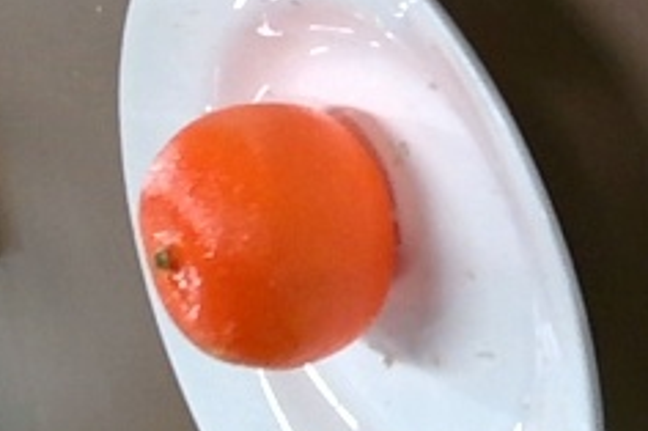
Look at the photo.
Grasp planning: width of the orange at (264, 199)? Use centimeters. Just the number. 6.8
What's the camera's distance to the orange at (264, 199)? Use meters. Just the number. 0.268
